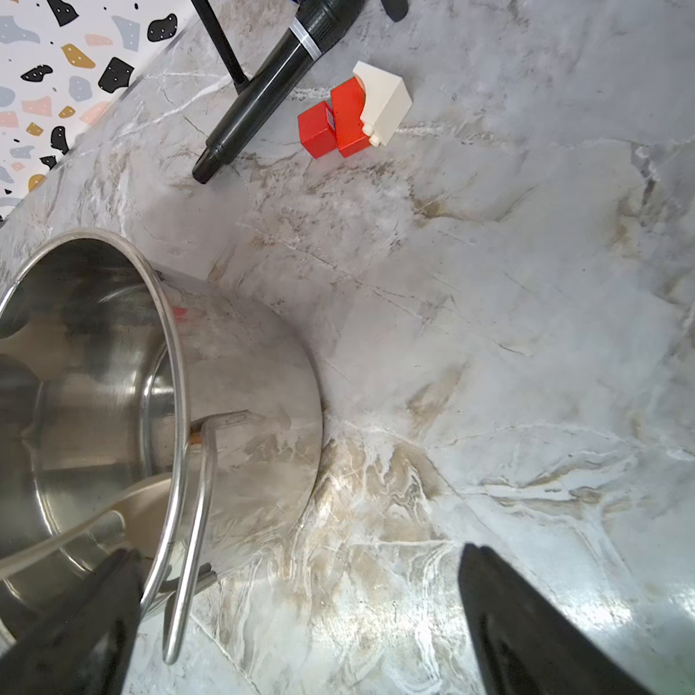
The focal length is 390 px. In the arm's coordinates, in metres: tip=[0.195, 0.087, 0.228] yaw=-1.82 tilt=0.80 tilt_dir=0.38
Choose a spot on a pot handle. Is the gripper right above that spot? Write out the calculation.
Pot handle: at (214, 423)
Going straight down, the gripper lands at: (465, 465)
Error right in the picture: about -0.101 m
Error up in the picture: about 0.028 m
Picture right, in the arm's axes = (cos(yaw), sin(yaw)) = (cos(-1.82), sin(-1.82)) = (-0.247, -0.969)
Picture up, in the arm's axes = (-sin(yaw), cos(yaw)) = (0.969, -0.247)
Move = error right * picture right + error up * picture up = -0.101 * (-0.247, -0.969) + 0.028 * (0.969, -0.247) = (0.052, 0.091) m
New position = tip + move = (0.195, 0.087) + (0.052, 0.091) = (0.247, 0.178) m
Distance to move = sqrt(0.052^2 + 0.091^2) = 0.105 m
Lined up (within 0.02 m)? 0.105 >= 0.02, so no
